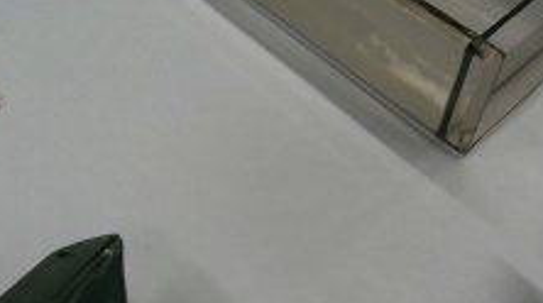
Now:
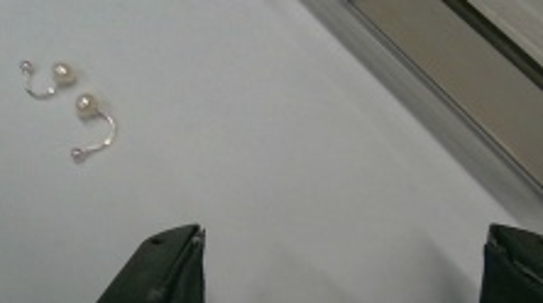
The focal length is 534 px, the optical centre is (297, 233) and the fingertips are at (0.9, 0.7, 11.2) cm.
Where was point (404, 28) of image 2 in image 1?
[291, 7]
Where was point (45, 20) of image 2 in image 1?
out of view
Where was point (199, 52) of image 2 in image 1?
[91, 35]
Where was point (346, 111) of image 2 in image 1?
[237, 79]
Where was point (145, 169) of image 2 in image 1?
[29, 139]
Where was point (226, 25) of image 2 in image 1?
[119, 13]
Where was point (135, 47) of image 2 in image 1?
[26, 33]
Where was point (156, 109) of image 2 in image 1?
[44, 85]
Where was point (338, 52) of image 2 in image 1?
[229, 31]
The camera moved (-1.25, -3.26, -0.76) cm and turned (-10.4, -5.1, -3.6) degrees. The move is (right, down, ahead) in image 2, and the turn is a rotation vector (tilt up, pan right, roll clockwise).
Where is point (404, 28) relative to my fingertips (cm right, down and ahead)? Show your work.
In image 1: (291, 7)
Lens distortion: small
Without the rotation = (291, 7) rotated by (10.4, 5.1, 3.6) degrees = (360, -118)
Parallax in y = -118 - 28 = -146 px
Pixels from centre = -118 - 233 = -351 px
Depth = (focal length * move down - pixels from centre * move ahead) / parallax = (534 * (-3.26) - (-351) * (-0.76)) / (-146) = (-1740.84 - 266.76) / (-146) = -2007.6 / (-146) = 13.8 cm
Right of the camera = (x - centre x) * depth / focal length = (404 - 297) * 13.8 / 534 = 2.8 cm
Down from the camera = (y - centre y) * depth / focal length = (28 - 233) * 13.8 / 534 = -5.3 cm
From the fingertips = (right, down, depth) - fingertips = (2.8, -5.3, 13.8) - (0.9, 0.7, 11.2) = (1.9, -6.0, 2.6) cm
Would closing now pinch that exact spot? no
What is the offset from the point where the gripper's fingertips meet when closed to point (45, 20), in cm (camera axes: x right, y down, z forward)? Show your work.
In image 1: out of view, so can't triangulate
Estimated depth: about 14.6 cm
Right of the camera = (x - centre x) * depth / focal length = (45 - 297) * 14.6 / 534 = -6.9 cm
Down from the camera = (y - centre y) * depth / focal length = (20 - 233) * 14.6 / 534 = -5.8 cm
From the fingertips = (right, down, depth) - fingertips = (-6.9, -5.8, 14.6) - (0.9, 0.7, 11.2) = (-7.8, -6.5, 3.4) cm
Would closing now pinch that exact spot? no
